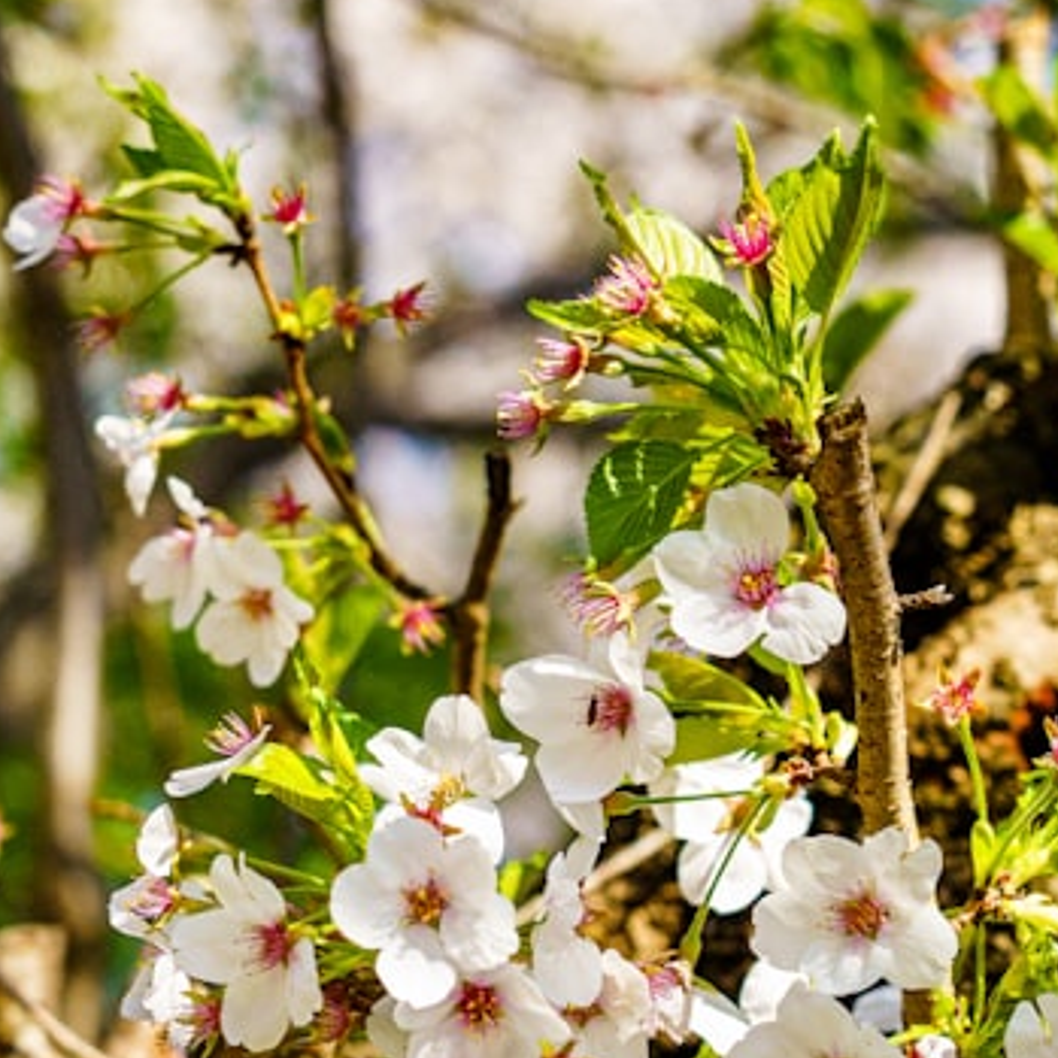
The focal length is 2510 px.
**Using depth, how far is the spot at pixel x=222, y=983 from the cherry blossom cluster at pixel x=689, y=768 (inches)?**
3.2 inches

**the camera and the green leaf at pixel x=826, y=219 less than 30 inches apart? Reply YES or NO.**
YES

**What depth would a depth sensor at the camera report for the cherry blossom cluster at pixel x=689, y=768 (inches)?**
15.9 inches

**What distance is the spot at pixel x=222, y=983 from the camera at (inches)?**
15.6 inches

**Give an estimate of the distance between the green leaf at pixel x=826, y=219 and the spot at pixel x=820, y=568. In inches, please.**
2.1 inches

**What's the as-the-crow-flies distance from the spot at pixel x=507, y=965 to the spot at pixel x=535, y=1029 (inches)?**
0.4 inches

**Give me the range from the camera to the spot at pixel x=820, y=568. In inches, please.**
15.2 inches

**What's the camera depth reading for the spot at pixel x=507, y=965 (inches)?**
14.6 inches

